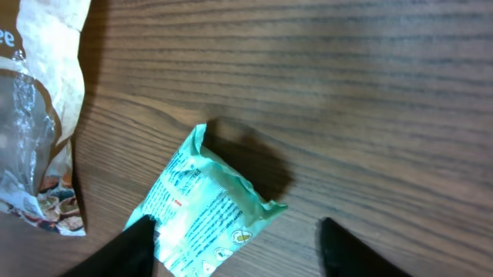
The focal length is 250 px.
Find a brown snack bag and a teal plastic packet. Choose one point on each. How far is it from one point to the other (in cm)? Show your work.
Brown snack bag: pixel (41, 81), depth ≈ 17.6 cm
Teal plastic packet: pixel (208, 208), depth ≈ 14.6 cm
Gap in the image plane ≈ 14.7 cm
Depth gap = 17.6 - 14.6 = 3.0 cm
Straight-line distance = √(gap in the image plane² + depth gap²) = √(14.7² + 3.0²) = 15.0 cm
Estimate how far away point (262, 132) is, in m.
0.156
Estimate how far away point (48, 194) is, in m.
0.209
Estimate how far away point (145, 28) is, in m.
0.165
